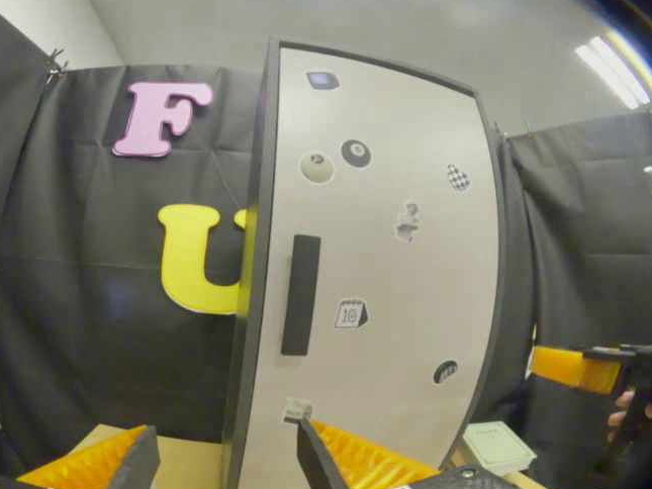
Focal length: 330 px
How far is the point at [89, 231] from me, looking through this camera? Answer: 70 centimeters
What's the z-distance of the tall grey cabinet seen at [380, 281] from the camera? Answer: 41 centimeters
Let me check the distance from the black vertical handle seen at [299, 296] to the tall grey cabinet seen at [380, 281]. Answer: 11 centimeters
Order the point at [291, 315] and the point at [30, 330] by distance to the camera: which is closest? Answer: the point at [291, 315]
How far back from the lens is the black vertical handle seen at [299, 296]? Answer: 36 centimeters
